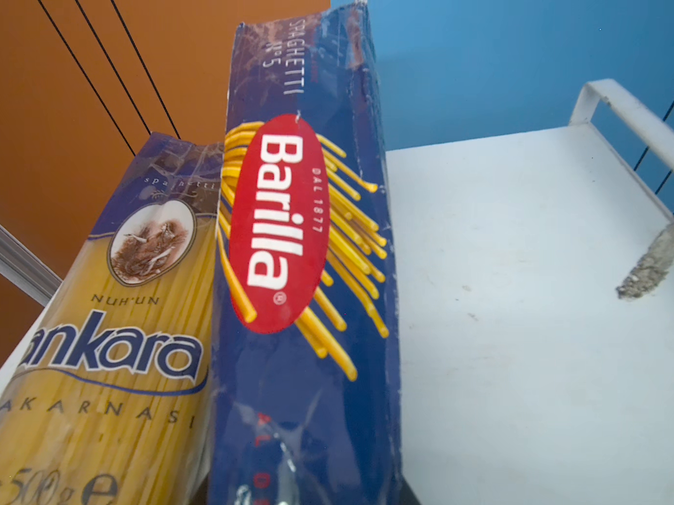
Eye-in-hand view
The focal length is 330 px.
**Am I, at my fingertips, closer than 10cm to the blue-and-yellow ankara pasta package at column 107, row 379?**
Yes.

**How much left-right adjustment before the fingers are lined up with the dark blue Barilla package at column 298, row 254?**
Best guess: 0.4cm to the left.

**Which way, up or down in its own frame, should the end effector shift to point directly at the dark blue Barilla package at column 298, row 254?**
The gripper should go up.

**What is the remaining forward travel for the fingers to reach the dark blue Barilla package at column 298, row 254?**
It's 1.2cm.

